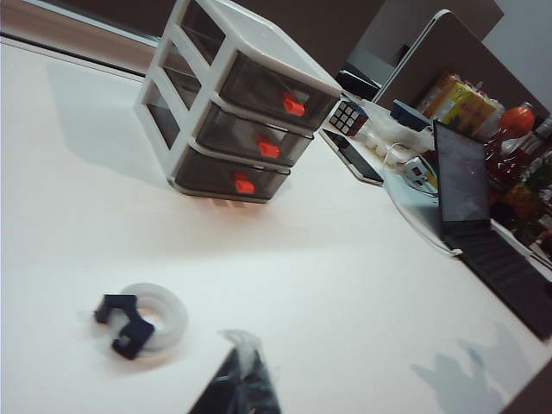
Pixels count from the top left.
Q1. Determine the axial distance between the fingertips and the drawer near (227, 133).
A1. roughly 11.5 inches

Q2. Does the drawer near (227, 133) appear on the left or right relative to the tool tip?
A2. left

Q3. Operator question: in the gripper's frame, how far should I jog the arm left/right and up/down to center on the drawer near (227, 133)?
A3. left 1.8 inches and down 1.5 inches

